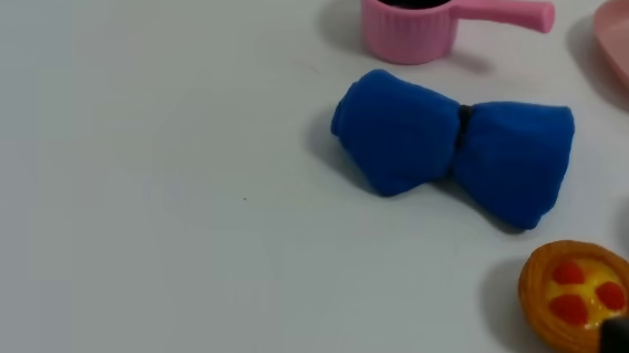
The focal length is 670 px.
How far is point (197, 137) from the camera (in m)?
0.533
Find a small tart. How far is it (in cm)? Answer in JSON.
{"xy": [583, 296], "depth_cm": 38.8}
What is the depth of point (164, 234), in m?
0.472
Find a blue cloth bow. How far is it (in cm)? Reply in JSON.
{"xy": [453, 147], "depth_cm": 45.6}
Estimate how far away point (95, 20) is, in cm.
64.0
